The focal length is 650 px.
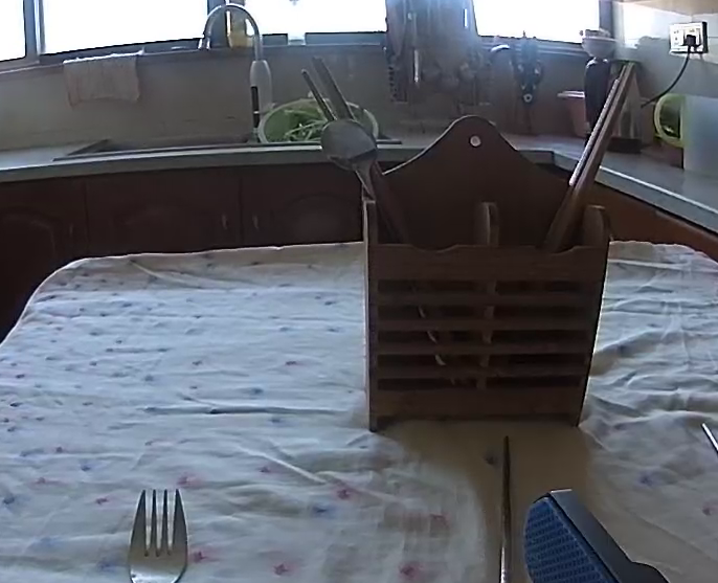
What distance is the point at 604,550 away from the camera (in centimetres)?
9.0

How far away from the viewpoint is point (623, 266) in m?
0.701

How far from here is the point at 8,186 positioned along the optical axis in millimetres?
1304

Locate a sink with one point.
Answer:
(234, 136)

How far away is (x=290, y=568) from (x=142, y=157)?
1211mm

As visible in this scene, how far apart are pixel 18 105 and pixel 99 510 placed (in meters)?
1.850

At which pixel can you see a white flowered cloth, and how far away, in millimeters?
(263, 376), 457 millimeters

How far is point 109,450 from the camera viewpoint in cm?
35.3

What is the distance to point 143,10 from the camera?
1900 millimetres

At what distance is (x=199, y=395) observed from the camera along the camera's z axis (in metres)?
0.427

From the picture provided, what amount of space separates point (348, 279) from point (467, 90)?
1242 millimetres

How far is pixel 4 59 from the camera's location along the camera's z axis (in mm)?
1868

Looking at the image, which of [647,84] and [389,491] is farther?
[647,84]

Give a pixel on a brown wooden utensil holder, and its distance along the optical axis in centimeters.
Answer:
[485, 326], 37.5 centimeters

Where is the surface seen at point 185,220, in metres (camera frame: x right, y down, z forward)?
(-0.379, -0.159, 1.384)

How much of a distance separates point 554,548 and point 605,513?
9.64 inches

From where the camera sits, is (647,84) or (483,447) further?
(647,84)

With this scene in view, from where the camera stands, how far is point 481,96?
174.7 centimetres

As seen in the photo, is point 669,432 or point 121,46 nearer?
point 669,432

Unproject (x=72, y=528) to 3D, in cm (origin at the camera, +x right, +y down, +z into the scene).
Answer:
(-13.9, 11.9, 28.3)
